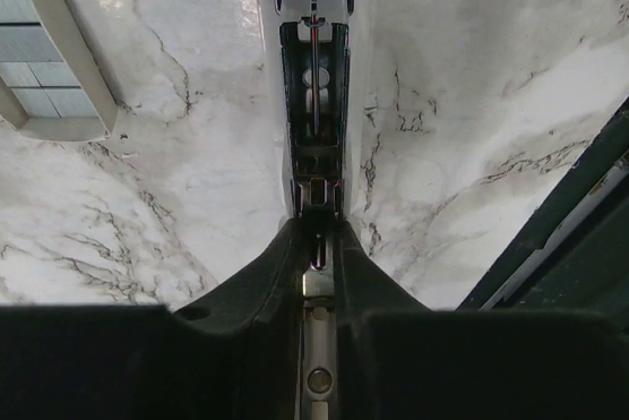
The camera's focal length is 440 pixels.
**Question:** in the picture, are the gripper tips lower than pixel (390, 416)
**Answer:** No.

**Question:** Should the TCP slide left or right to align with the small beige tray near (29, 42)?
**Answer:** left

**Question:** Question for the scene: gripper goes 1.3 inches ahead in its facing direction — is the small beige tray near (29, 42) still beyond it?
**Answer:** No.

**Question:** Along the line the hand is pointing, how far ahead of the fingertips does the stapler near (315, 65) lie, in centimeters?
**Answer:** 1.0

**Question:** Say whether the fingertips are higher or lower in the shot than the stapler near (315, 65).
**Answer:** Lower.

